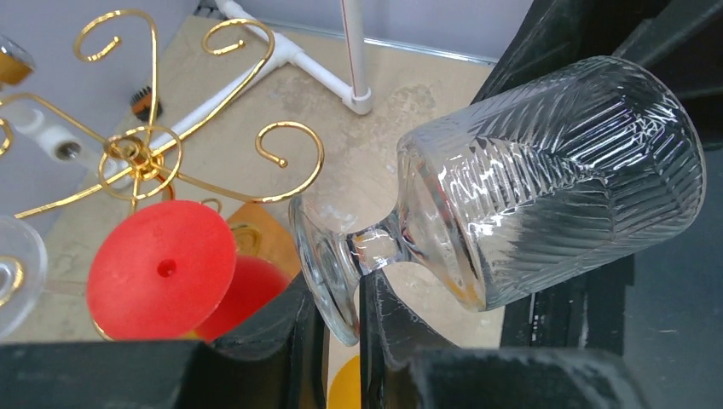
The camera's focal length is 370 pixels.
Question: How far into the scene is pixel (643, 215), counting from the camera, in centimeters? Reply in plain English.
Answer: Pixel (643, 215) appears at a camera distance of 9.9 cm.

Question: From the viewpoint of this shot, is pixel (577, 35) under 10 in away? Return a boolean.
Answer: True

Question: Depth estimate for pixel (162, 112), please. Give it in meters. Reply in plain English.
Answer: Pixel (162, 112) lies at roughly 0.657 m from the camera.

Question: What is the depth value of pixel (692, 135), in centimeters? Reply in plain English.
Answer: From where the picture was taken, pixel (692, 135) is about 9.7 cm away.

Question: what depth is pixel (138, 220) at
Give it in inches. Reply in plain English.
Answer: From the viewpoint of this photo, pixel (138, 220) is 7.6 in away.

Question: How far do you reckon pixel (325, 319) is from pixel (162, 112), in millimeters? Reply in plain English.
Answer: Taking depth into account, pixel (325, 319) and pixel (162, 112) are 688 mm apart.

